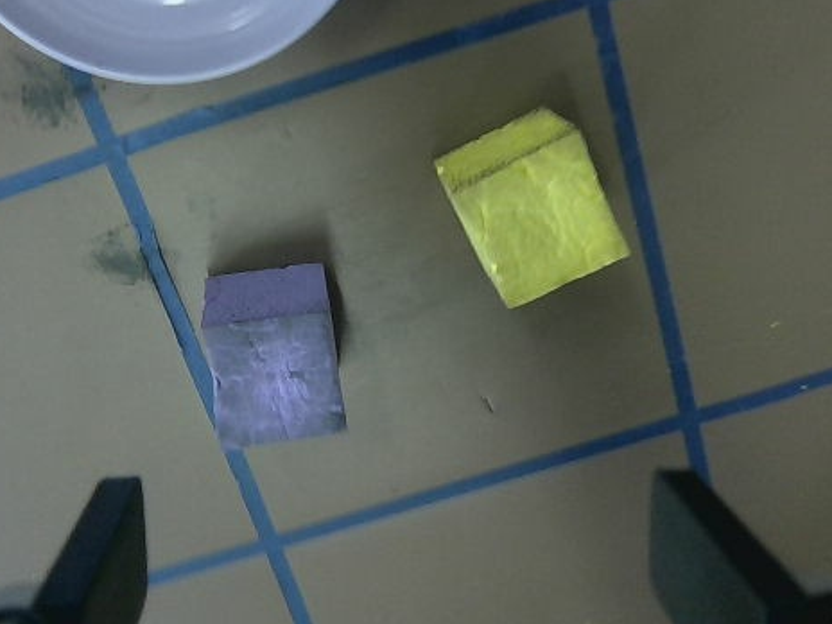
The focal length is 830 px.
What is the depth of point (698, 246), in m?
0.42
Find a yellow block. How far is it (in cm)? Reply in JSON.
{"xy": [522, 185], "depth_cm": 35.1}
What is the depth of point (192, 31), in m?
0.38
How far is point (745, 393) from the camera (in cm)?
45.0
